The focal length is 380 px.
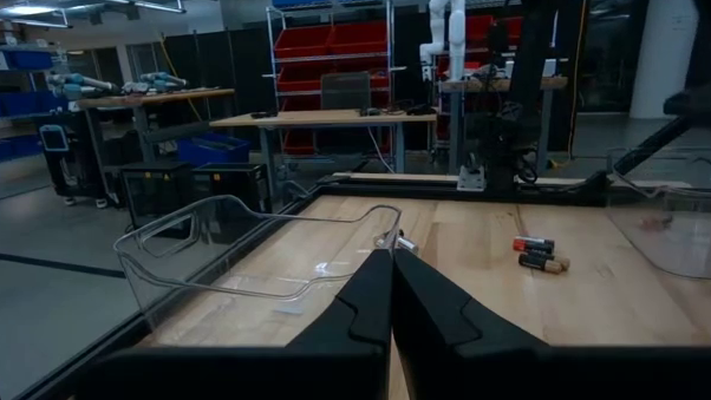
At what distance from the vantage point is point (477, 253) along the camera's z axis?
535 mm

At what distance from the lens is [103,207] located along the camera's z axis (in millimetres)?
3508

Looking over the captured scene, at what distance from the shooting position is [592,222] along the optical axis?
2.013ft

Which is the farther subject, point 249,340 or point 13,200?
point 13,200

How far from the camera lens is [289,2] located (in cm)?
353.3

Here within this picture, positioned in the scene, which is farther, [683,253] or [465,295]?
[683,253]

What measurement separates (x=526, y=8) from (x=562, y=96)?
386.1 centimetres

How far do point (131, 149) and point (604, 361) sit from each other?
13.039ft

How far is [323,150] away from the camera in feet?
11.97

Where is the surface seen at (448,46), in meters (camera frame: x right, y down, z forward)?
(0.631, -1.046, 2.601)

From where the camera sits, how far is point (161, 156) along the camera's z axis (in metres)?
3.49

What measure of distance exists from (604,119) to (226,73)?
4.56 metres

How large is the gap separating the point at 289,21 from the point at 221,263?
3874 millimetres

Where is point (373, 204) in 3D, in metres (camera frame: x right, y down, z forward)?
(0.036, 0.009, 0.755)

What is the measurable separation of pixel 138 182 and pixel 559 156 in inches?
146.55

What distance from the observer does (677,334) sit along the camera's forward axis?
14.07 inches

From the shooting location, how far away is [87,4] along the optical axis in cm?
462.4

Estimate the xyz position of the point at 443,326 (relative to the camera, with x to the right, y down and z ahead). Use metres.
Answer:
(0.015, 0.021, 0.064)

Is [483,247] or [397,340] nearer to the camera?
[397,340]

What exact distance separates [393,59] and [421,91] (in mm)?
389

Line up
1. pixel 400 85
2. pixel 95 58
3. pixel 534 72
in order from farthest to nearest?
1. pixel 95 58
2. pixel 400 85
3. pixel 534 72

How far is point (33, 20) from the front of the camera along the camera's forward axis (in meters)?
4.46

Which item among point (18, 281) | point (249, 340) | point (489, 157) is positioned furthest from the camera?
point (18, 281)
